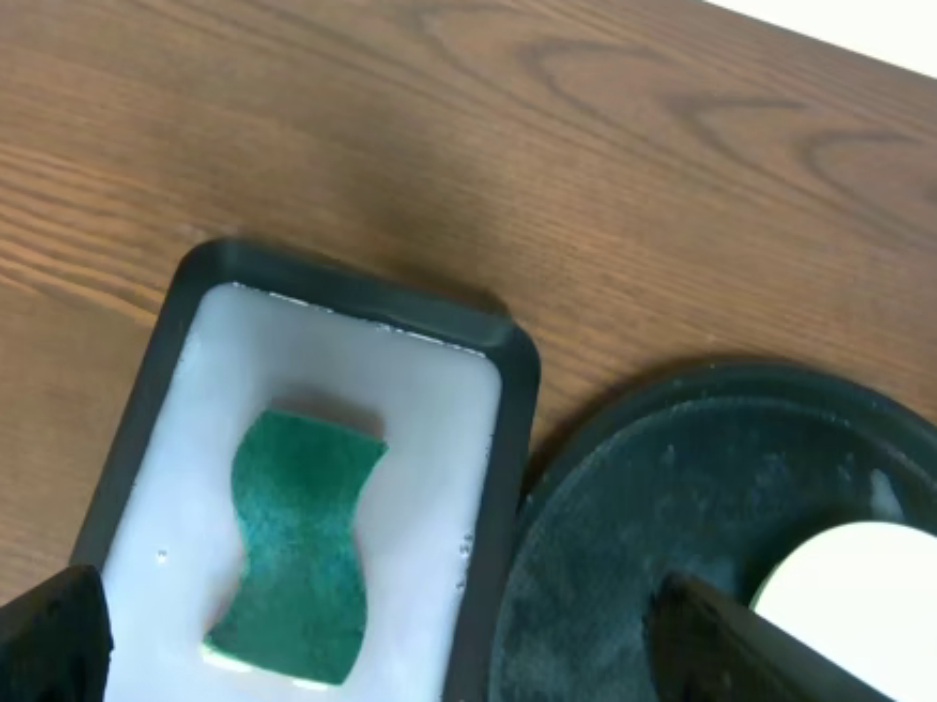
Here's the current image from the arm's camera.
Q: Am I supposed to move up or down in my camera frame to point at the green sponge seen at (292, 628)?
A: Down.
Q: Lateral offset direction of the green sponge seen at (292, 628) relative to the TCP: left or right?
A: Left.
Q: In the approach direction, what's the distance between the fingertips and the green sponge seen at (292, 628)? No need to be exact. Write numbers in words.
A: Fifteen centimetres.
